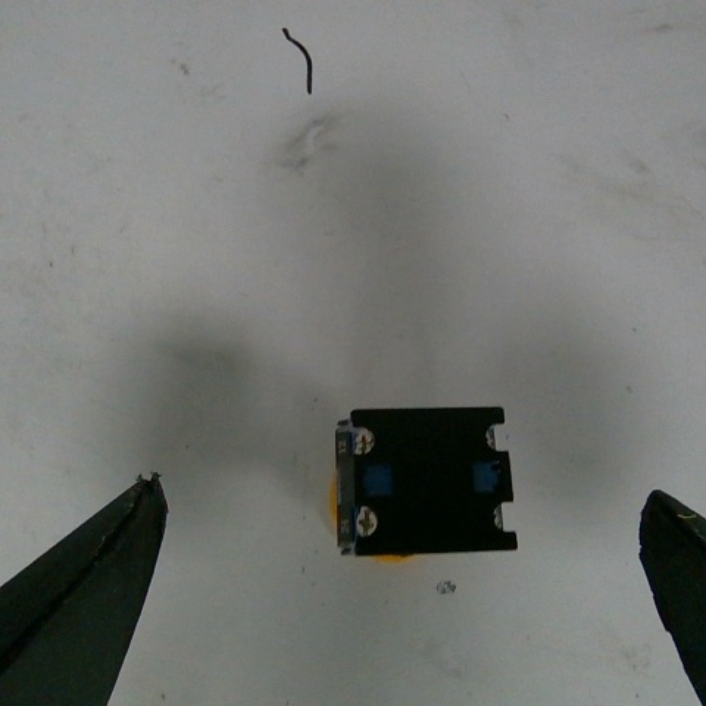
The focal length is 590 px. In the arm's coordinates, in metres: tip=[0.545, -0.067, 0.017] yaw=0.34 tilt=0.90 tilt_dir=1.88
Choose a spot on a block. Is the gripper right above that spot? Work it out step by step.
Block: pixel (427, 483)
Going straight down, the gripper lands at: (382, 498)
Offset right in the image ≈ 0.009 m
Offset up in the image ≈ 0.003 m
Image right, in the arm's axes = (cos(yaw), sin(yaw)) = (cos(0.34), sin(0.34)) = (0.943, 0.333)
Image up, in the arm's axes = (-sin(yaw), cos(yaw)) = (-0.333, 0.943)
Move = offset right × image right + offset up × image up = 0.009 × (0.943, 0.333) + 0.003 × (-0.333, 0.943) = (0.007, 0.006) m
Target = tip + move = (0.545, -0.067) + (0.007, 0.006) = (0.552, -0.061) m
Distance to move = √(0.007² + 0.006²) = 0.009 m
Lined up (within 0.02 m)? 0.009 < 0.02, so yes
